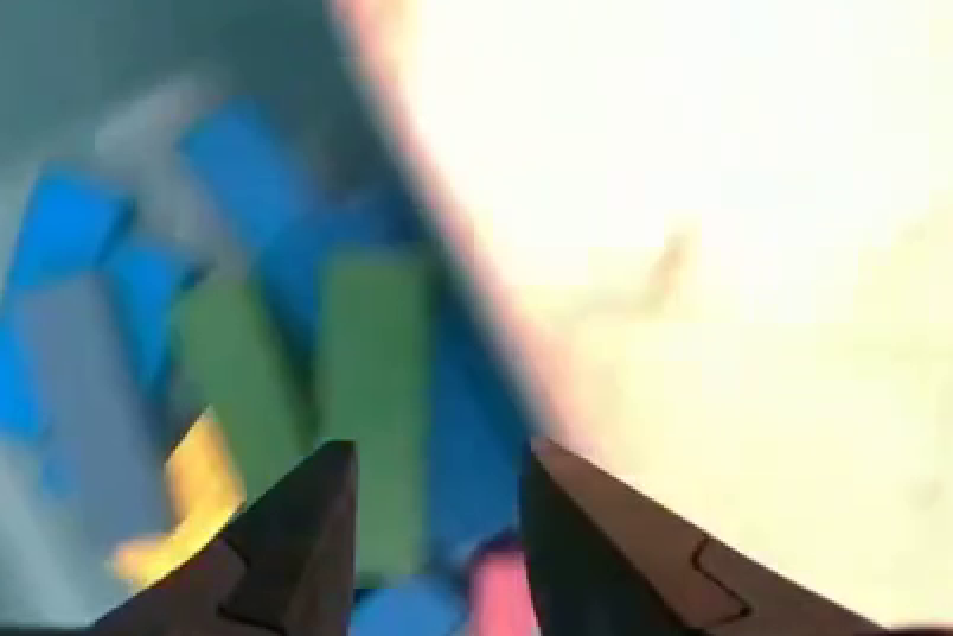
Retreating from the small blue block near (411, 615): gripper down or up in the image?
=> up
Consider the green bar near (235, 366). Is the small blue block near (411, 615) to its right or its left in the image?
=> right
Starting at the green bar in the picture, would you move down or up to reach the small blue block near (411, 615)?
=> down
